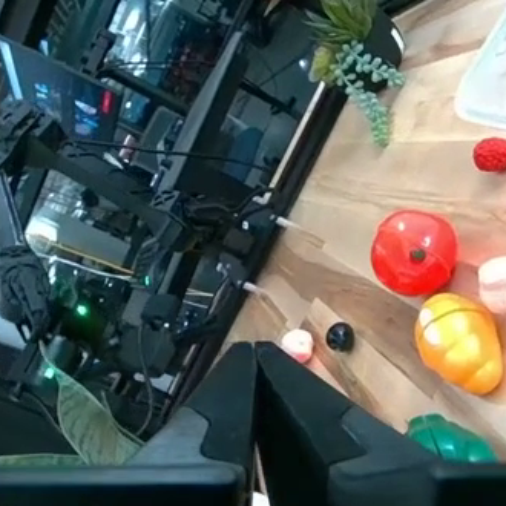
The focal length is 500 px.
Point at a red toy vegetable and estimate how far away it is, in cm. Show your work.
Position in the image: (413, 247)
Opposite edges: (400, 294), (427, 214)
Apparent size = sqrt((427 - 400)**2 + (294 - 214)**2) = 84 px
Real size ~ 5.8 cm
Depth = focal length * real size / apparent size = 500 * 5.8 / 84 = 34.5 cm
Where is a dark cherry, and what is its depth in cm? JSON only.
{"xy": [342, 331], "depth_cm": 42.6}
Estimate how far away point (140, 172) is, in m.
0.744
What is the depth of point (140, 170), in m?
0.744
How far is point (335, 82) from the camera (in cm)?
60.3
